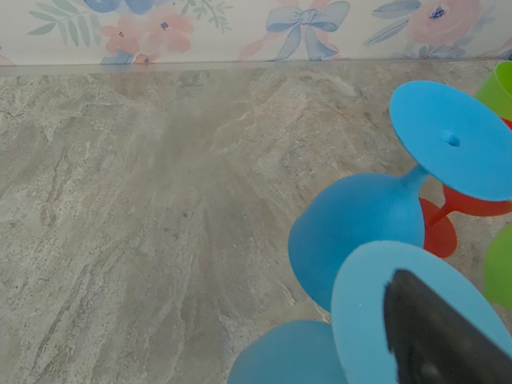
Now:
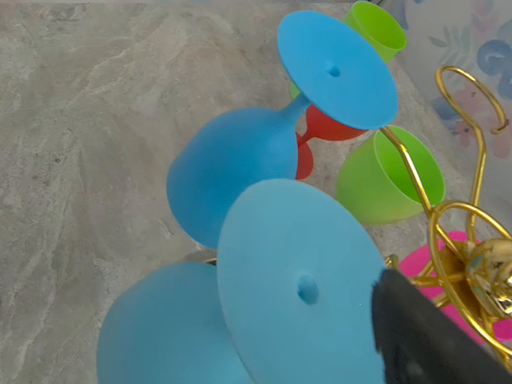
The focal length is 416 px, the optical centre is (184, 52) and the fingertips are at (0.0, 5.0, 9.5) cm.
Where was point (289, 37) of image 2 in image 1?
[401, 106]
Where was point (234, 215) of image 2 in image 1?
[342, 273]
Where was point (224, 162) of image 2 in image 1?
[343, 228]
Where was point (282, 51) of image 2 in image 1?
[394, 119]
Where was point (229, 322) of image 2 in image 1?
[347, 376]
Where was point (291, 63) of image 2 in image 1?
[403, 132]
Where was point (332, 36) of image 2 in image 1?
[451, 105]
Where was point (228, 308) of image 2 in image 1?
[344, 363]
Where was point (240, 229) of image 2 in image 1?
[348, 286]
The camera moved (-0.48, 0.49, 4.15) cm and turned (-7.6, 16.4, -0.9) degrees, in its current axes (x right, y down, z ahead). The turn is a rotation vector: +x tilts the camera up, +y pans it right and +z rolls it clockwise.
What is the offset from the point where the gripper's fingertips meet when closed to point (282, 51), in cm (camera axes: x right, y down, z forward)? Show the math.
Match in image 1: (394, 119)
Lens distortion: small
With the camera's turn undone = (394, 119) rotated by (7.6, -16.4, 0.9) degrees = (258, 61)
Shift in x = 258 - 282 = -24 px
Pixels from centre = 258 - 184 = 74 px
Depth = (focal length * move right - pixels from centre * move ahead) / shift = (416 * (-0.48) - 74 * 4.15) / (-24) = (-199.68 - 307.1) / (-24) = -506.78 / (-24) = 21.1 cm
Right of the camera = (x - centre x) * depth / focal length = (282 - 184) * 21.1 / 416 = 5.0 cm
Down from the camera = (y - centre y) * depth / focal length = (51 - 52) * 21.1 / 416 = -0.1 cm
Offset = (right, down, depth) - fingertips = (5.0, -0.1, 21.1) - (0.0, 5.0, 9.5) = (5.0, -5.1, 11.6) cm
Is that point where the fingertips would close? no
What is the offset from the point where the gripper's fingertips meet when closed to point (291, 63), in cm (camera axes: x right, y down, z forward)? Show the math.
Match in image 1: (403, 132)
Lens distortion: small
With the camera's turn undone = (403, 132) rotated by (7.6, -16.4, 0.9) degrees = (265, 73)
Shift in x = 265 - 291 = -26 px
Pixels from centre = 265 - 184 = 81 px
Depth = (focal length * move right - pixels from centre * move ahead) / shift = (416 * (-0.48) - 81 * 4.15) / (-26) = (-199.68 - 336.15) / (-26) = -535.83 / (-26) = 20.6 cm
Right of the camera = (x - centre x) * depth / focal length = (291 - 184) * 20.6 / 416 = 5.3 cm
Down from the camera = (y - centre y) * depth / focal length = (63 - 52) * 20.6 / 416 = 0.5 cm
Offset = (right, down, depth) - fingertips = (5.3, 0.5, 20.6) - (0.0, 5.0, 9.5) = (5.3, -4.5, 11.1) cm
Is that point where the fingertips would close? no
